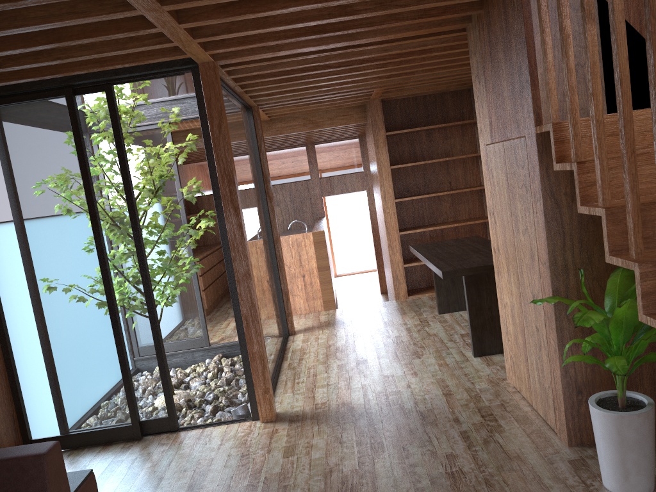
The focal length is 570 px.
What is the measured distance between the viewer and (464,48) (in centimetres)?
420

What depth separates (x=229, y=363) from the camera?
5.42 m

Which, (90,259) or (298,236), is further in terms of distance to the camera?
(298,236)

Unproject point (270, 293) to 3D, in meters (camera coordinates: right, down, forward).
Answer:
(-0.59, 0.39, 5.04)

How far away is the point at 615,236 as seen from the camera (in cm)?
210

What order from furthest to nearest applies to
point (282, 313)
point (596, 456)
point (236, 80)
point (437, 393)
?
point (282, 313) → point (236, 80) → point (437, 393) → point (596, 456)

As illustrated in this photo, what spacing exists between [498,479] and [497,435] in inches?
17.3

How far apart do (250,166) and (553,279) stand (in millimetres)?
2996

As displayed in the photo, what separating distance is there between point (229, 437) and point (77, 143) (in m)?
2.04

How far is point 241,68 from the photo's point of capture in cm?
392

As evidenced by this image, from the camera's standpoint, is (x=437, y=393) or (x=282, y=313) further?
(x=282, y=313)

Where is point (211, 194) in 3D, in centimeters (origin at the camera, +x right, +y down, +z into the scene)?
(-198, -86, 895)

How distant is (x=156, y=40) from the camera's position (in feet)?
9.50

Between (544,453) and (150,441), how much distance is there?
2407 mm

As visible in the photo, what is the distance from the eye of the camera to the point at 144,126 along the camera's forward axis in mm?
5519

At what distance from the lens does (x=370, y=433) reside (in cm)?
332

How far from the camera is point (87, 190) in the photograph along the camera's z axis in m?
3.52

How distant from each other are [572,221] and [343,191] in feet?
20.8

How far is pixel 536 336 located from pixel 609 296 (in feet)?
2.09

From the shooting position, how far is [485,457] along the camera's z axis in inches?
113

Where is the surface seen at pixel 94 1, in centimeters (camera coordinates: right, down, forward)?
(-100, -102, 234)

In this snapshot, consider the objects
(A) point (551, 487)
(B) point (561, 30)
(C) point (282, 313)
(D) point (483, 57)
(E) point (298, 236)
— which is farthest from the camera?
(E) point (298, 236)

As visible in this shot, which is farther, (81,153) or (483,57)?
(81,153)
